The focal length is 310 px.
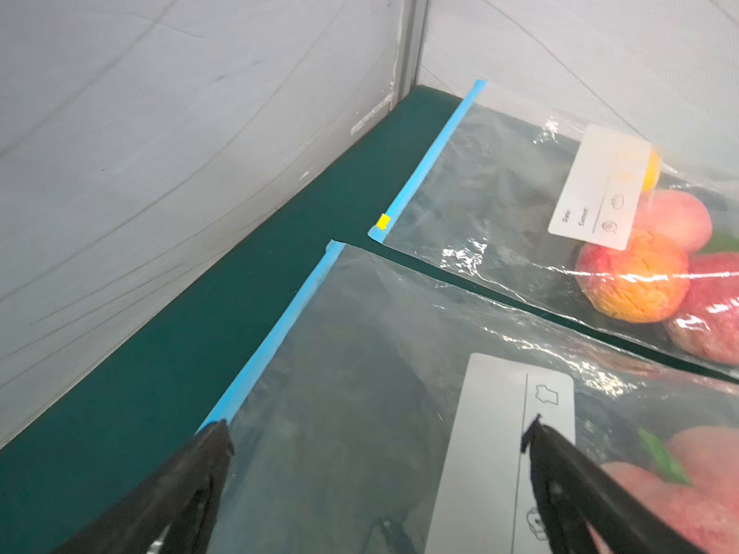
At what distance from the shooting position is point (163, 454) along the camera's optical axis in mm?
176

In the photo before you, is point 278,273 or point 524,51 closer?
point 278,273

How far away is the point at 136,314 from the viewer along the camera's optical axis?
25.0 cm

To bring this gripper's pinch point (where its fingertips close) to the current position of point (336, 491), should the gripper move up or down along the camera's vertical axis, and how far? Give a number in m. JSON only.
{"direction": "down", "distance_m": 0.059}

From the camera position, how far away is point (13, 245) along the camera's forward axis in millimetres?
174

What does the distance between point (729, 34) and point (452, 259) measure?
372mm

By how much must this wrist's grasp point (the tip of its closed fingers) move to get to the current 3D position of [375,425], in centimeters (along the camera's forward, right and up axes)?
(9.2, 0.1, -3.6)

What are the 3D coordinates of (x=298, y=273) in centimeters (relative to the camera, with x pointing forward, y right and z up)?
(25.3, -5.6, 0.3)

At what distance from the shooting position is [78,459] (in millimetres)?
173

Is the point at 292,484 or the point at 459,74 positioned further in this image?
the point at 459,74

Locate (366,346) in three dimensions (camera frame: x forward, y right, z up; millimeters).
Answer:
(217, -1, -45)

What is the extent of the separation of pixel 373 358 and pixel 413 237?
0.374ft

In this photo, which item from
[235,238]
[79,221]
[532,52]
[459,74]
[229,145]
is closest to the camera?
[79,221]

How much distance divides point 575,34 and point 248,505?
532mm

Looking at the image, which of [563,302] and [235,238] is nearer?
[563,302]

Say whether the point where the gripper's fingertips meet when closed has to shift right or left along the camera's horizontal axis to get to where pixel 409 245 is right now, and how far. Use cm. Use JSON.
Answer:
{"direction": "right", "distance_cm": 3.3}

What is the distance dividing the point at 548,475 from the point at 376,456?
4.52 inches

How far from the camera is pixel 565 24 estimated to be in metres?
0.36

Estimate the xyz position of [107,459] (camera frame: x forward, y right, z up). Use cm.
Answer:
(17.4, -13.9, -9.1)

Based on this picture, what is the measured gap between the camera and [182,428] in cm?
18.4

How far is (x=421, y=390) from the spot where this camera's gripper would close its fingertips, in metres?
0.11

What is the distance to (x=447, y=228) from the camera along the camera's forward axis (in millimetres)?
284

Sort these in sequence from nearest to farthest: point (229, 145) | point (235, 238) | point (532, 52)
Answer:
point (229, 145) < point (235, 238) < point (532, 52)

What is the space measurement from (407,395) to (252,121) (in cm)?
25.3

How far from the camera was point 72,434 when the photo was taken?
17.9 centimetres

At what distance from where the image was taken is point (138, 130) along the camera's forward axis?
0.669 feet

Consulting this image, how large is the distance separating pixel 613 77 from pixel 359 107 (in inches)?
12.62
